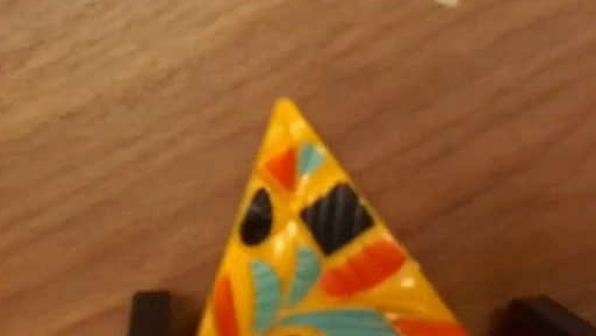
sensor-to-point 523,238 distance	17.1 cm
camera range to point 164,214	17.1 cm
point 546,299 depth	16.3 cm
point 227,205 range from camera	17.1 cm
point 566,205 observed depth	17.0 cm
